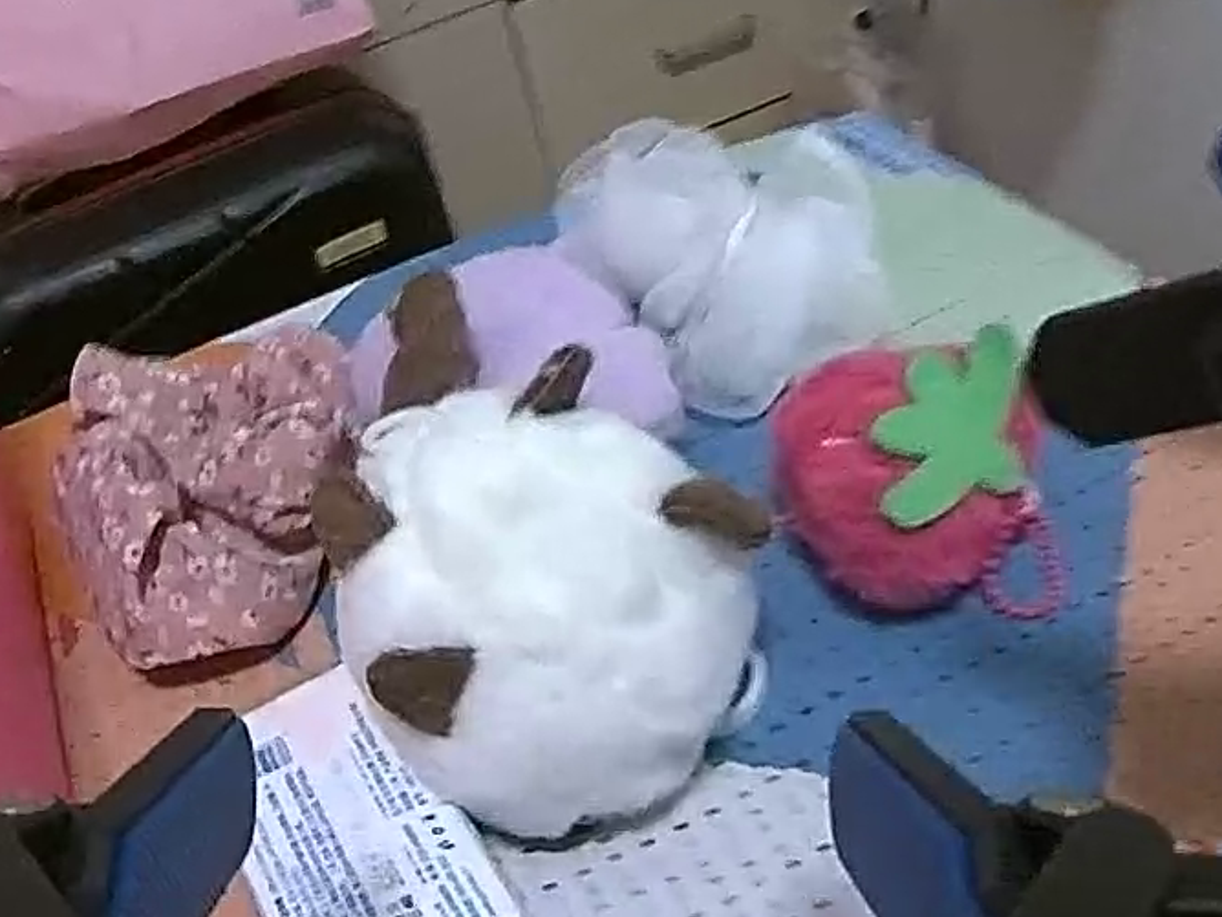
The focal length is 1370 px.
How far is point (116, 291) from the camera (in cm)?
86.8
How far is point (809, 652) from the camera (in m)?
0.275
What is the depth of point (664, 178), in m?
0.345
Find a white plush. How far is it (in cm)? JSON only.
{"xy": [610, 621], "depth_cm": 22.5}
